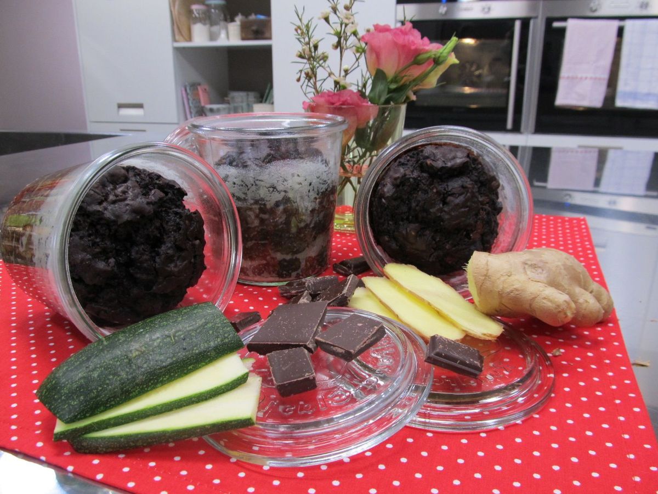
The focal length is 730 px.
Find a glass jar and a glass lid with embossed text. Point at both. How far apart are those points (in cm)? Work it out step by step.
Glass jar: at (276, 185), depth ≈ 45.9 cm
Glass lid with embossed text: at (335, 400), depth ≈ 34.3 cm
Gap across the image ≈ 11.6 cm
Depth gap = 45.9 − 34.3 = 11.6 cm
Distance = √(gap across the image² + depth gap²) = √(11.6² + 11.6²) = 16.4 cm
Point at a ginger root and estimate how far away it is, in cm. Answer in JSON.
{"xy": [537, 286], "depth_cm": 40.9}
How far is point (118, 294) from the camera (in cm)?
40.8
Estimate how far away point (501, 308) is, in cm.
41.5
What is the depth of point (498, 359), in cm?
38.8
